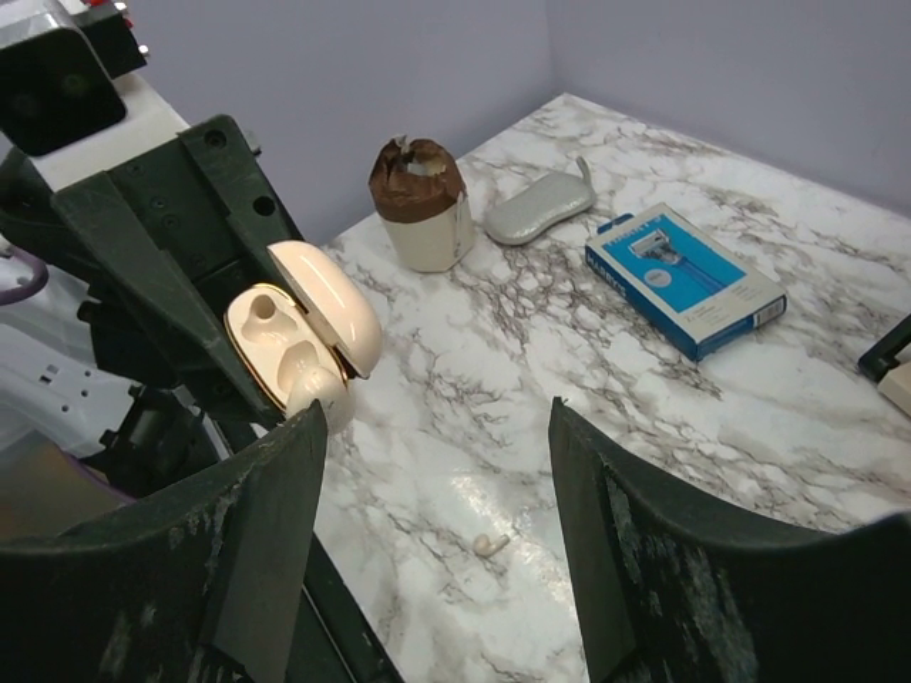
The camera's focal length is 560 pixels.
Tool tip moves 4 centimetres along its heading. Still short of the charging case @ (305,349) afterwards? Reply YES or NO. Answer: NO.
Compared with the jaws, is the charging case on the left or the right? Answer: left
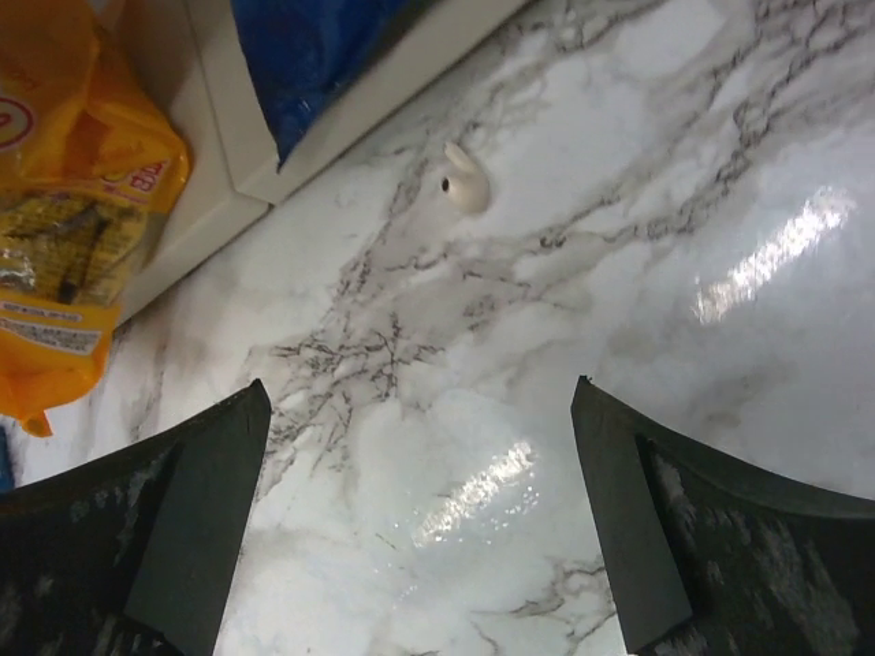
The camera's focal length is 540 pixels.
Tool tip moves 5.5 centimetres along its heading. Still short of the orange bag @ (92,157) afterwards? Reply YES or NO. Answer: YES.
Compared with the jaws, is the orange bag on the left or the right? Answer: left
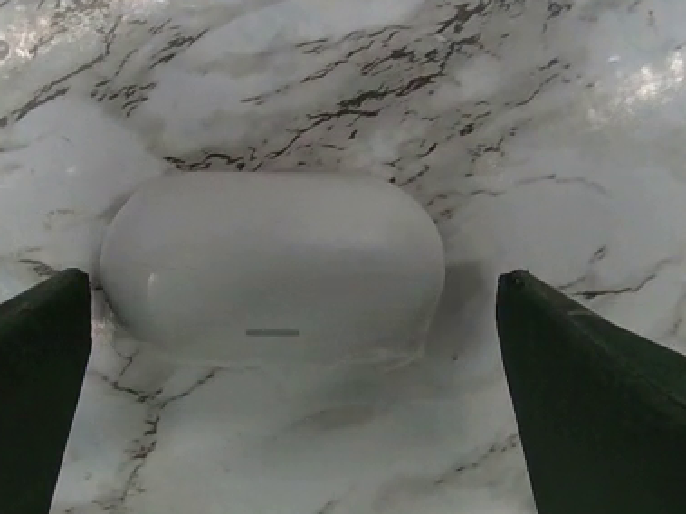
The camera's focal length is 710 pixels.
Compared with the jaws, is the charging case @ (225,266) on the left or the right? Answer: left
